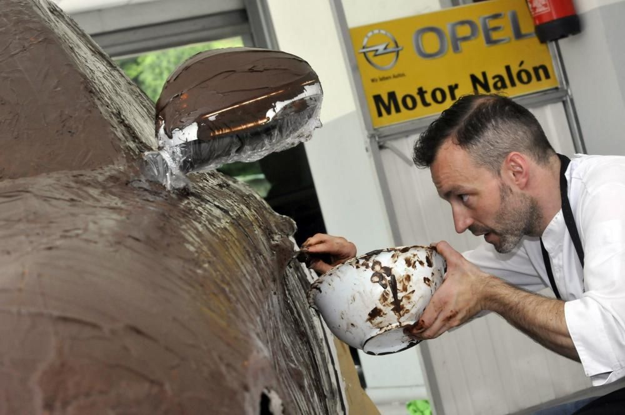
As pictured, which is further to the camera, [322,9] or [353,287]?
[322,9]

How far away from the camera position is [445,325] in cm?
206

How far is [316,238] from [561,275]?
1018 mm

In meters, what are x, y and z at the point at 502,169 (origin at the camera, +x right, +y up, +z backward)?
(0.65, 0.13, -2.51)

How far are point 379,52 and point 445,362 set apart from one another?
6.48 ft

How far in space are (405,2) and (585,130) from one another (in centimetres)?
151

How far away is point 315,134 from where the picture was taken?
237 inches

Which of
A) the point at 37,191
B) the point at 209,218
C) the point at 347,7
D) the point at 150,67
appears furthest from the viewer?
the point at 150,67

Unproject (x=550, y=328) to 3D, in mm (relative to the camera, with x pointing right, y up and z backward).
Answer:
(686, -349, -2125)

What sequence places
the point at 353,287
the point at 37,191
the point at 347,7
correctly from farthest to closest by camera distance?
the point at 347,7 → the point at 353,287 → the point at 37,191

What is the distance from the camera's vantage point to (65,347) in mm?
581

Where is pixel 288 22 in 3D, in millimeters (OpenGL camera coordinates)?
(-192, 1478, -5875)

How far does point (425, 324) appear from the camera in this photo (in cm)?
186

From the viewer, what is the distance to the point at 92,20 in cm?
637

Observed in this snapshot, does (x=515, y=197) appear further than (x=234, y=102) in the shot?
Yes

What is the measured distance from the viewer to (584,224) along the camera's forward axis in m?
2.29

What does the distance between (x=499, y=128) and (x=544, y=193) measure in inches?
10.8

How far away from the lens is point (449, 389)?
457 centimetres

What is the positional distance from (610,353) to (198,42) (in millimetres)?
5238

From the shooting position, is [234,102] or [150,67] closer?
[234,102]

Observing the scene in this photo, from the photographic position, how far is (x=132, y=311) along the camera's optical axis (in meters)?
0.64

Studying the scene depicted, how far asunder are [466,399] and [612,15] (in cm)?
259

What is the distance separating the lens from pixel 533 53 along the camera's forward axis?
4.94m
